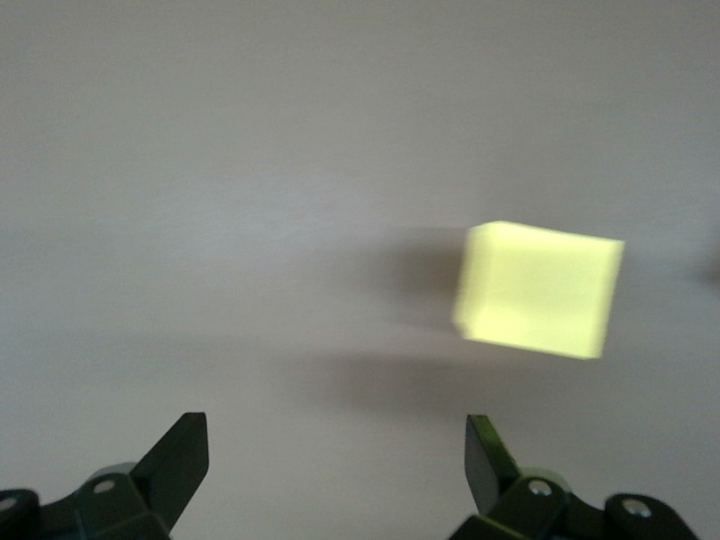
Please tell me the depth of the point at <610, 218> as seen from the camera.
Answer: 10.5 in
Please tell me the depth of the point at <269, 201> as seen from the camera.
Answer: 11.3 in
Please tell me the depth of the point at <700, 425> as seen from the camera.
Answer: 10.6 in
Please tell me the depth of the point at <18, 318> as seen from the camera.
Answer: 12.1 in
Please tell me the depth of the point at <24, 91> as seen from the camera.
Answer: 11.7 in
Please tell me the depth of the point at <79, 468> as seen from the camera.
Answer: 12.2 in
